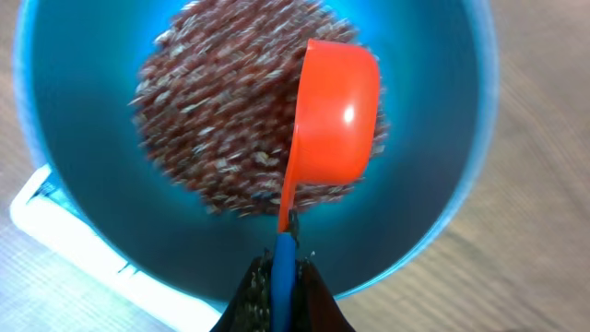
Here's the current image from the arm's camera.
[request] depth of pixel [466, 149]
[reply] 0.118 m
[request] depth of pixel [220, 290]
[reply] 0.115 m
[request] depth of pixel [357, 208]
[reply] 0.148 m
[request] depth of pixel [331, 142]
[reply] 0.114 m
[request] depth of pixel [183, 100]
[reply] 0.146 m
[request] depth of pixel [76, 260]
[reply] 0.183 m
